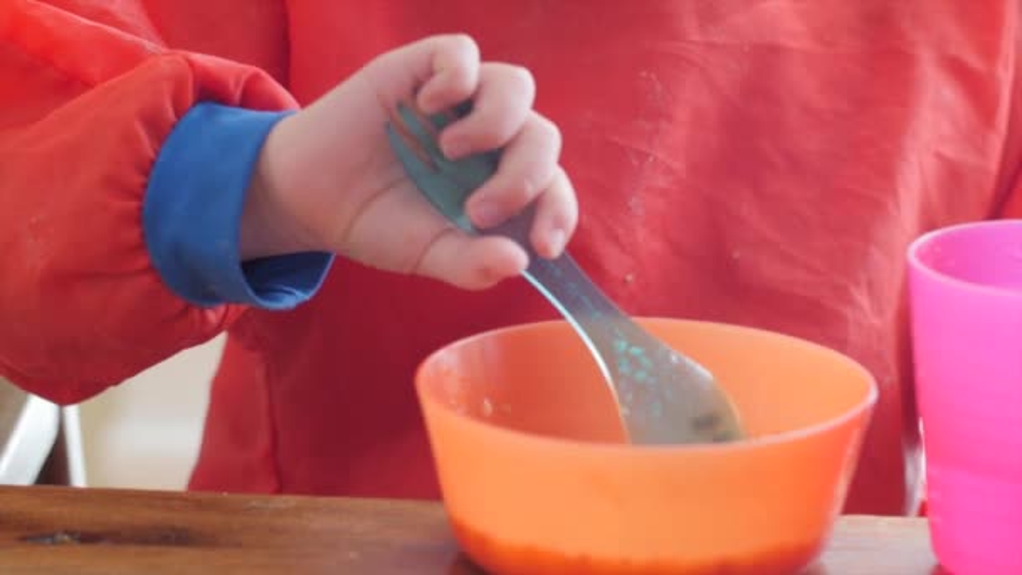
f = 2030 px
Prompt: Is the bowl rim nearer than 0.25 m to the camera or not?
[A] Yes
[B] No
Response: B

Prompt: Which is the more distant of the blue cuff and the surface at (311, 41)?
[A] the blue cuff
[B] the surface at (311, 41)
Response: B

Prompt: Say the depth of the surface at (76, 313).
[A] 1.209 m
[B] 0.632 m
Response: B

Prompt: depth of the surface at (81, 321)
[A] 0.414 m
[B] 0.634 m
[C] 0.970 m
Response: B

